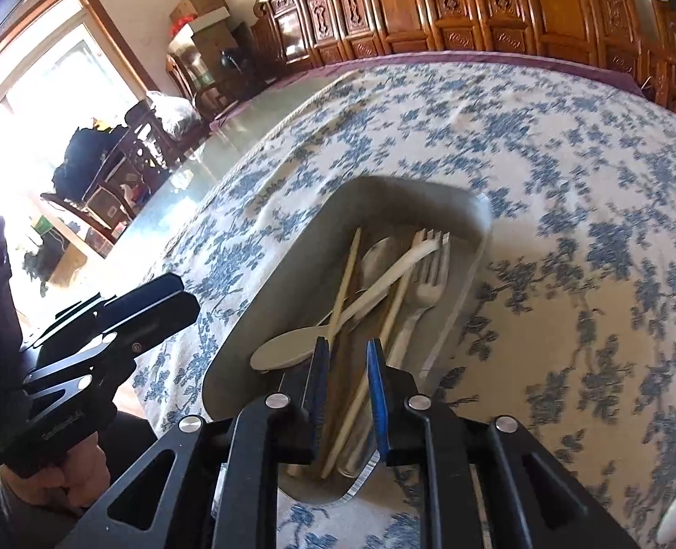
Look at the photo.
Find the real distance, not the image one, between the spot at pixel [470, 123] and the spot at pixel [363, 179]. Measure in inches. 8
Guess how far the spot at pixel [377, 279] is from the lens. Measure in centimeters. 22
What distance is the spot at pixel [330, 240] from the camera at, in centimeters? 22
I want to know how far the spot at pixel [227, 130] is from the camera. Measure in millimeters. 700
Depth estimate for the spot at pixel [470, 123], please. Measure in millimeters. 299
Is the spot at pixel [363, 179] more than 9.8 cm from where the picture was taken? Yes.
